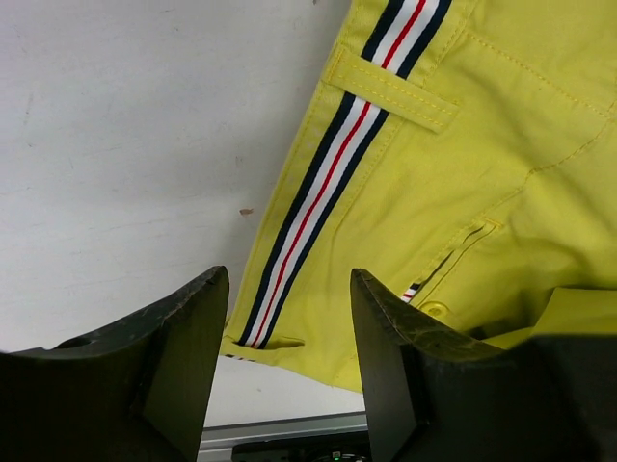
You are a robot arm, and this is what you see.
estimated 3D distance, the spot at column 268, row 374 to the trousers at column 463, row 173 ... 0.199 metres
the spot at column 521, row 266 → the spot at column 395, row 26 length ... 0.143 metres
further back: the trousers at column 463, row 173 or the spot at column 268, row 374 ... the spot at column 268, row 374
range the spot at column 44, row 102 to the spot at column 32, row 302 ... 0.139 metres
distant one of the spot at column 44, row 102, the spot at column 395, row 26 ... the spot at column 44, row 102
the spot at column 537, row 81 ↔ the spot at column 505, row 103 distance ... 0.012 metres
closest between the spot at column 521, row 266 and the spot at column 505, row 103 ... the spot at column 505, row 103
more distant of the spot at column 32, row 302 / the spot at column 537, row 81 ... the spot at column 32, row 302
